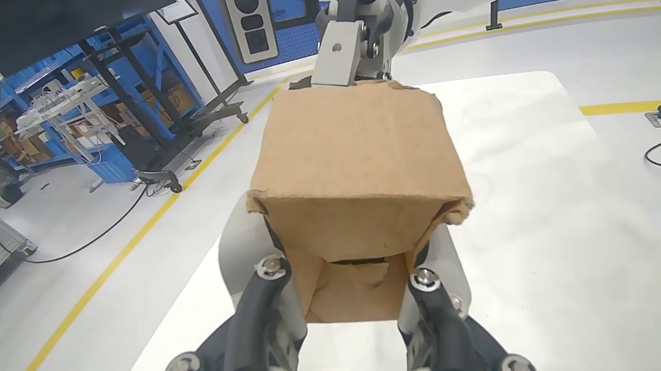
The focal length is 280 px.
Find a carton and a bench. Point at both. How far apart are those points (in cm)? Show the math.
Carton: at (358, 157), depth ≈ 8.4 cm
Bench: at (546, 249), depth ≈ 30.7 cm
Difference across the image ≈ 22.8 cm
Depth difference = 30.7 - 8.4 = 22.3 cm
Distance = √(difference across the image² + depth difference²) = √(22.8² + 22.3²) = 31.9 cm
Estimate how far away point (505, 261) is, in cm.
31.0
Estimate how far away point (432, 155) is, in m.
0.085
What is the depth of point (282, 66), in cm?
333.0
